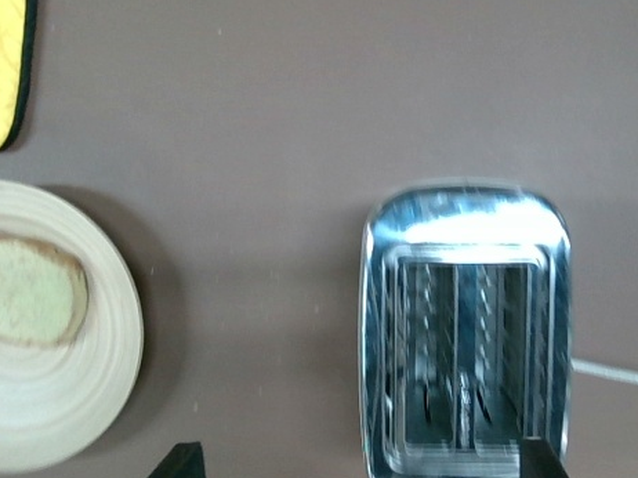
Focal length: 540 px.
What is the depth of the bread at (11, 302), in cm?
58.1
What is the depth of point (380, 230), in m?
0.383
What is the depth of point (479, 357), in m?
0.393
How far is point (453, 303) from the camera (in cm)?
38.9
